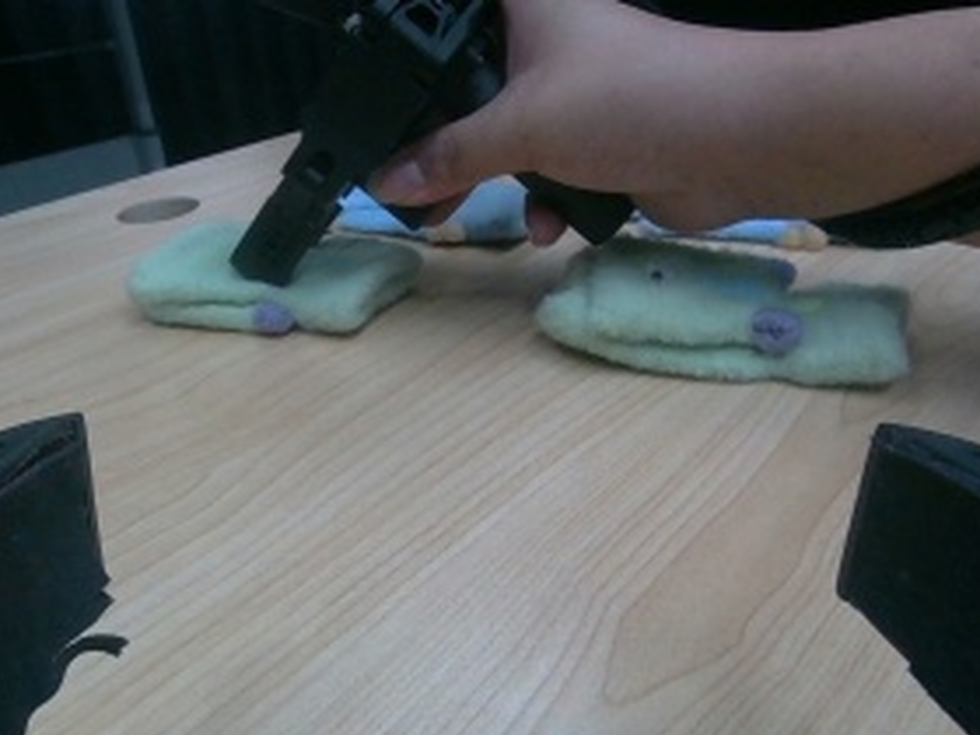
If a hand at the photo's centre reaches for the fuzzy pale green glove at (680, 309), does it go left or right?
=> right
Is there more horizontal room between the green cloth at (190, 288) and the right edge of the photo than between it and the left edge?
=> yes
